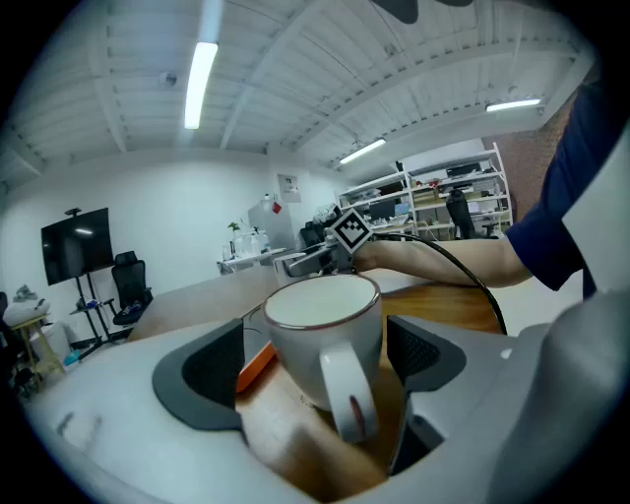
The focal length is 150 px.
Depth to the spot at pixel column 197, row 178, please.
~191.2 centimeters.
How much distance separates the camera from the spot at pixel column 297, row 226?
~315.4 centimeters.
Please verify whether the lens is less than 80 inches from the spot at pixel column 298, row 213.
No.
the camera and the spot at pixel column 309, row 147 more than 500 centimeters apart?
No.
